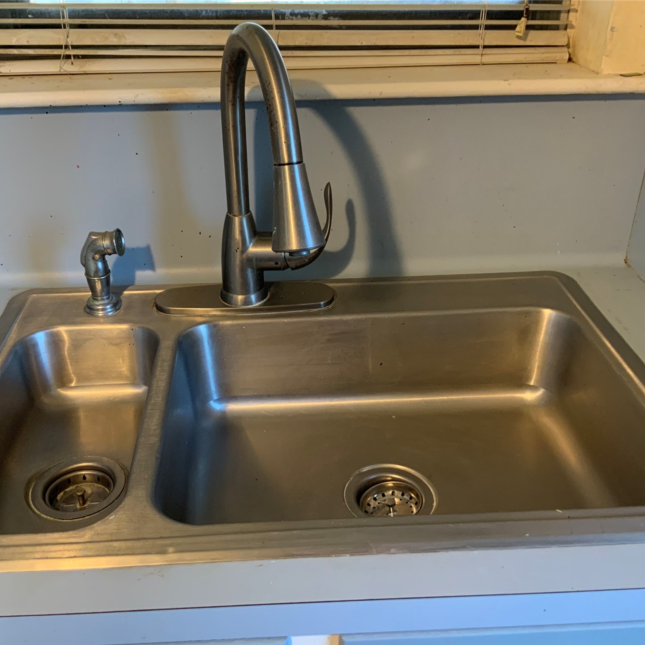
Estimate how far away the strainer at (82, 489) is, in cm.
92.2
